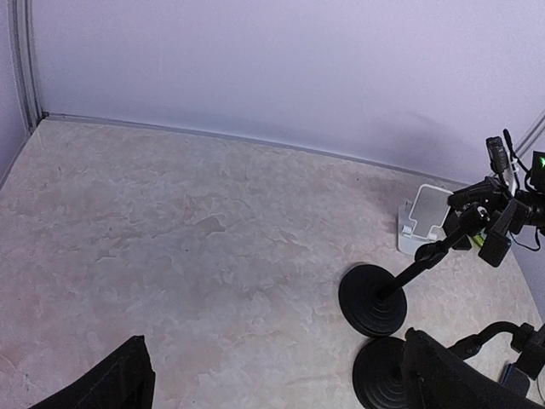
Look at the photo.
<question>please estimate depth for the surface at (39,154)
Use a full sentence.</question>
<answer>The surface at (39,154) appears at a camera distance of 37.6 cm.</answer>
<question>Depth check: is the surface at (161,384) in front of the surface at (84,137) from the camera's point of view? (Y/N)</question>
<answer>Y.</answer>
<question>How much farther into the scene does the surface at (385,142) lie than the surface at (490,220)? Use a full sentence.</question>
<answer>The depth of the surface at (385,142) exceeds that of the surface at (490,220) by 39.0 cm.</answer>
